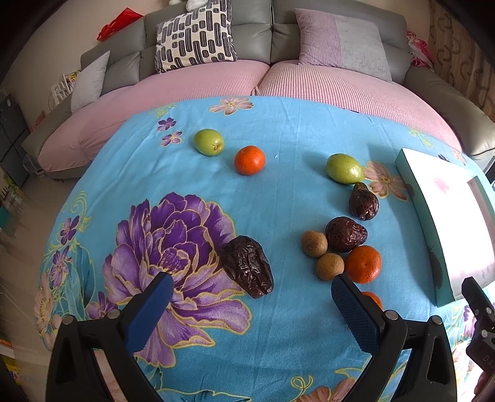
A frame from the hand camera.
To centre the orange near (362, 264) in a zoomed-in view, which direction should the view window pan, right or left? right
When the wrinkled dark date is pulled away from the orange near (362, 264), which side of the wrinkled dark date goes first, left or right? left
